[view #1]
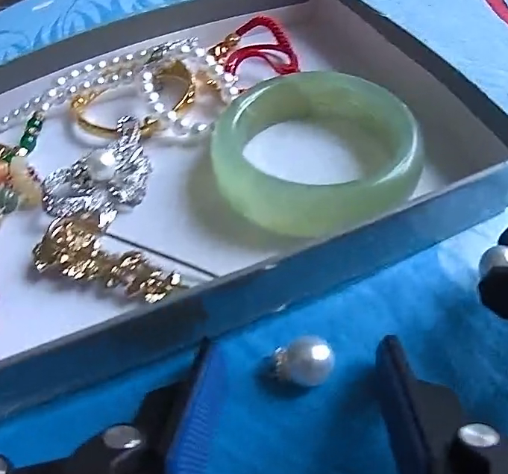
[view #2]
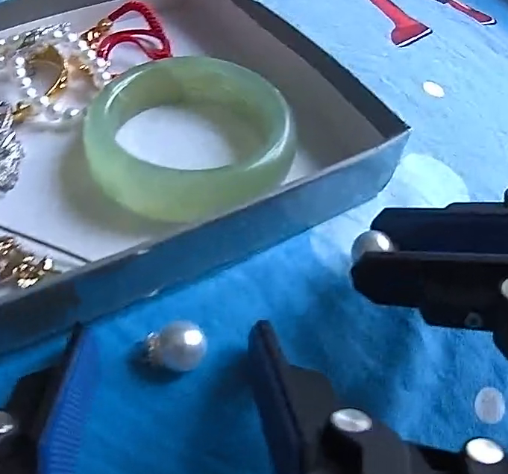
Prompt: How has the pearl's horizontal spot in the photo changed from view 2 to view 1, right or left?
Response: right

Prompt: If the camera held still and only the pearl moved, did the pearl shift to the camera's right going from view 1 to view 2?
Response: no

